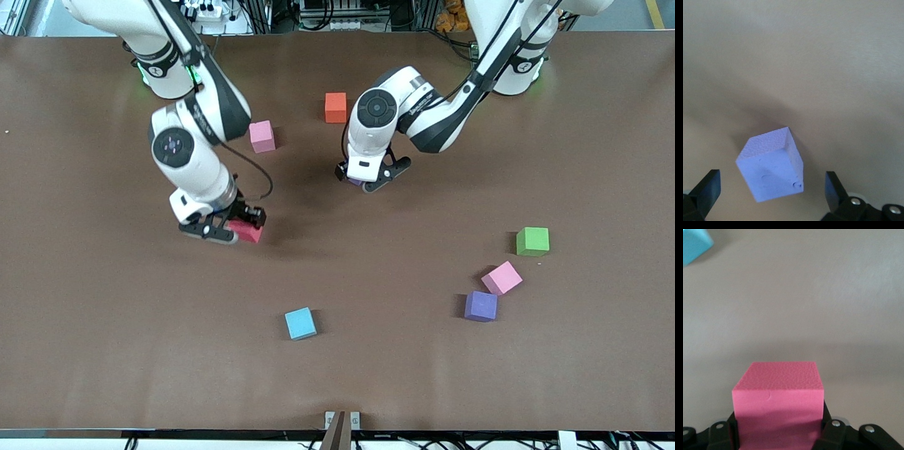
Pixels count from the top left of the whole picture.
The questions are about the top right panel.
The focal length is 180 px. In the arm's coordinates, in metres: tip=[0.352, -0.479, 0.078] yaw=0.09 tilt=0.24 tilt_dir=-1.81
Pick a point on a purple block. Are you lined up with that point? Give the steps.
Purple block: pixel (771, 167)
Where the gripper would land: (776, 162)
Error right in the image ≈ -0.006 m
Error up in the image ≈ -0.007 m
Image right, in the arm's axes = (cos(yaw), sin(yaw)) = (cos(0.09), sin(0.09)) = (0.996, 0.090)
Image up, in the arm's axes = (-sin(yaw), cos(yaw)) = (-0.090, 0.996)
Move = error right × image right + error up × image up = -0.006 × (0.996, 0.090) + (-0.007) × (-0.090, 0.996) = (-0.005, -0.008) m
New position = tip + move = (0.352, -0.479) + (-0.005, -0.008) = (0.347, -0.487) m
Distance to move = √((-0.005)² + (-0.008)²) = 0.009 m
Lined up (within 0.02 m)? 0.009 < 0.02, so yes
